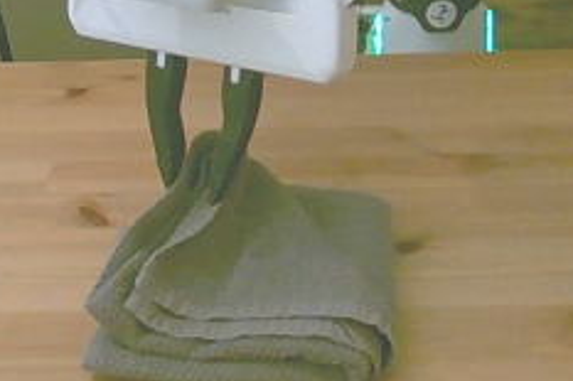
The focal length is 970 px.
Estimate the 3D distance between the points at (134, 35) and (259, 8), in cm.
9.5
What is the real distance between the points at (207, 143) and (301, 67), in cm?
9.1
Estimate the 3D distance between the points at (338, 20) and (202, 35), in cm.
9.0
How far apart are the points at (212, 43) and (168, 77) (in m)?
0.047
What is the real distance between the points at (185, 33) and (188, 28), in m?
0.004
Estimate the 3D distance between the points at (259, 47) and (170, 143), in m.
0.102
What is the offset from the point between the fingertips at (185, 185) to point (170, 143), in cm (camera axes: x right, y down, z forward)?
-0.9, -2.9, -1.3
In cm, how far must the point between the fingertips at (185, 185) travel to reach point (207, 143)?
4.4
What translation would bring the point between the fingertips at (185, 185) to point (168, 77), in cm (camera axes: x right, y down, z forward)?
-0.8, -7.3, -2.7
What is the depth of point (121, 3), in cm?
63.4
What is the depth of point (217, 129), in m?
0.633
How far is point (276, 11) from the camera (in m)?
0.590
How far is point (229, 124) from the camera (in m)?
0.647
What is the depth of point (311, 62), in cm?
58.7
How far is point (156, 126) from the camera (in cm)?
65.2
